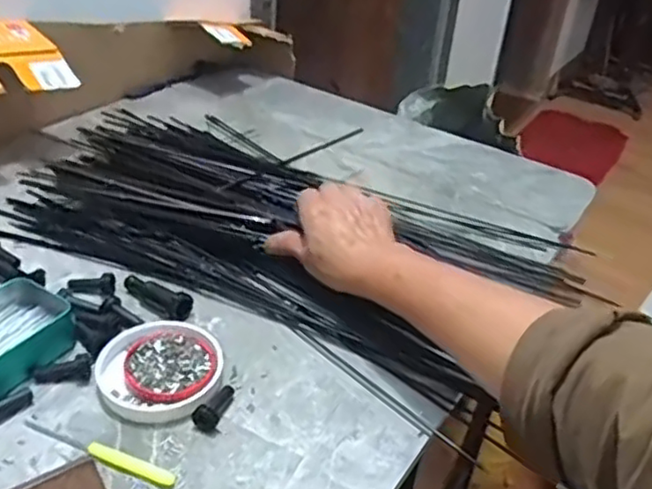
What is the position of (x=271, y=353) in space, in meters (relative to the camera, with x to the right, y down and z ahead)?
(-0.043, 0.088, 0.534)

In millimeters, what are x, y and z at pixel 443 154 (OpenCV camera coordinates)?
(156, -119, 870)

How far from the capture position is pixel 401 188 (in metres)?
0.784

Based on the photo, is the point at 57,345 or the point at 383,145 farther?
the point at 383,145

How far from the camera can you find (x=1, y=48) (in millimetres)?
710

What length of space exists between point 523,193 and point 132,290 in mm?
484

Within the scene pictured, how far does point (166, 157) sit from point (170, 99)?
0.310 m

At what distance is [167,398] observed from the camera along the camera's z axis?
47.6 cm

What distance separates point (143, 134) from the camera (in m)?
0.765

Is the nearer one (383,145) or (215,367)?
(215,367)

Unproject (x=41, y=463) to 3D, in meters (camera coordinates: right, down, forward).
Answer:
(-0.185, 0.142, 0.437)

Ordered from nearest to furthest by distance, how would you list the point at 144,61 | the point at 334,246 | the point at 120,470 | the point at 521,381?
the point at 521,381
the point at 120,470
the point at 334,246
the point at 144,61

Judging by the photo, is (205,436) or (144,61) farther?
(144,61)

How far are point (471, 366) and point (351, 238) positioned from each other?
0.529 feet

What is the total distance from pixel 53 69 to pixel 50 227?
20.4cm

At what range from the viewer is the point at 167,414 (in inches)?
18.54

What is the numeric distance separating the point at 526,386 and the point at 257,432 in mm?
201

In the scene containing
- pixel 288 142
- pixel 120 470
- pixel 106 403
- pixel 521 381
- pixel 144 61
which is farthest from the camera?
pixel 144 61

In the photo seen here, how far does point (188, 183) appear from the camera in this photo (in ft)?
2.256

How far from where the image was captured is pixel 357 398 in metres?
0.504

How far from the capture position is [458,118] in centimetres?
118.8

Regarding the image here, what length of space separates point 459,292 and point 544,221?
348 mm

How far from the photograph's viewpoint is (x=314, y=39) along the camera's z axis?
2.163 meters
